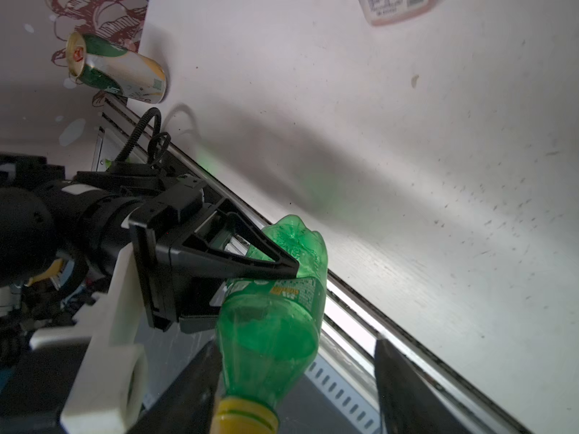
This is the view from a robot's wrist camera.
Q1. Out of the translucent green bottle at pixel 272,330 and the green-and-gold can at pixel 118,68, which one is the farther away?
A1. The green-and-gold can, it's more distant.

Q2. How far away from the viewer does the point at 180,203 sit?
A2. Estimated at 16.2 cm.

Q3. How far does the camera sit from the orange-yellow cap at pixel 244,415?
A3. I'd say 10.9 cm.

